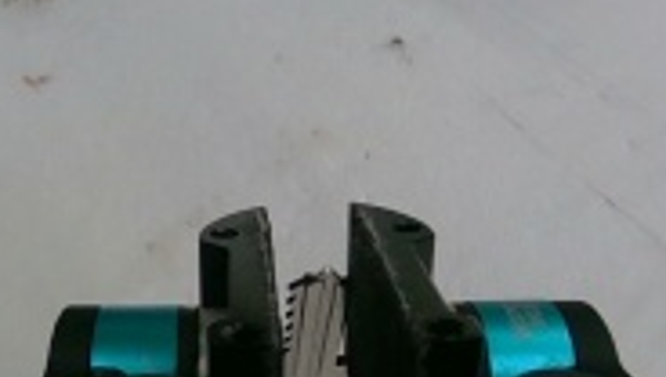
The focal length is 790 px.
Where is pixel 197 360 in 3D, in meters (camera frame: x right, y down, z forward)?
(-0.014, 0.018, 0.082)

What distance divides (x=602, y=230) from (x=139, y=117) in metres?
0.161

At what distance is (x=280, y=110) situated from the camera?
0.933ft

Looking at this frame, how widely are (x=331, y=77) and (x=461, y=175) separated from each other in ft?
0.200

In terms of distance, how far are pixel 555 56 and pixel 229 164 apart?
123 mm

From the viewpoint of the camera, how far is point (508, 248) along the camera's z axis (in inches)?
9.97

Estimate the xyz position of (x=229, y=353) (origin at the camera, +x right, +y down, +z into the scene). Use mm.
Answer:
(-11, 17, 78)

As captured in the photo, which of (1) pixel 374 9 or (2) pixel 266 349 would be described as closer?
(2) pixel 266 349

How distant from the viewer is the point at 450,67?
0.968 feet

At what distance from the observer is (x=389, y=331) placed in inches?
3.60

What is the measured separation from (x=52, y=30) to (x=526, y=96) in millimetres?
183

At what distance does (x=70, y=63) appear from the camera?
0.299 meters

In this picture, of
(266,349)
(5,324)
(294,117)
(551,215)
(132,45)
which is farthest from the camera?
(132,45)

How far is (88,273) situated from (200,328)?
0.176m

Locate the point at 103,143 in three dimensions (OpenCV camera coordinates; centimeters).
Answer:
(-8.3, -1.6, 27.7)

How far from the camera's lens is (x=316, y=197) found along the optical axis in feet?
0.867

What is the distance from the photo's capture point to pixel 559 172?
26.9 centimetres

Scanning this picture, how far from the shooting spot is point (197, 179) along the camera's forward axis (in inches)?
10.55

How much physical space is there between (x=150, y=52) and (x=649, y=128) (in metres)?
0.179

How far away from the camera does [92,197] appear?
10.40 inches

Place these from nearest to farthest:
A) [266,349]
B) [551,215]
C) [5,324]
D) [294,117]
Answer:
1. [266,349]
2. [5,324]
3. [551,215]
4. [294,117]

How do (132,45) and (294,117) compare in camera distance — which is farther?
(132,45)

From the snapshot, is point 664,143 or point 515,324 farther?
point 664,143
